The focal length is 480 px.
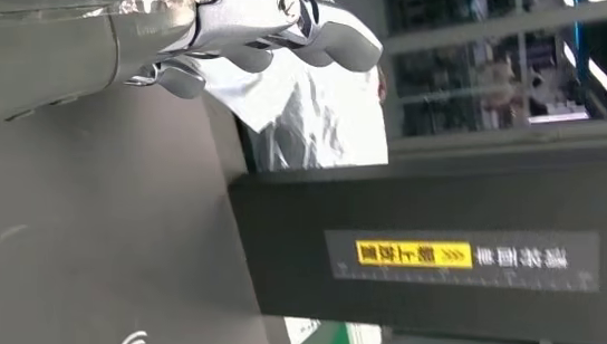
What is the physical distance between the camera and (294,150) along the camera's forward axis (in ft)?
1.726

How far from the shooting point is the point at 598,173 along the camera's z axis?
34.6 centimetres

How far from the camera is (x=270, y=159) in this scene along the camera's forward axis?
52.1 centimetres

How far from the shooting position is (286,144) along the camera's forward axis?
52.4 centimetres
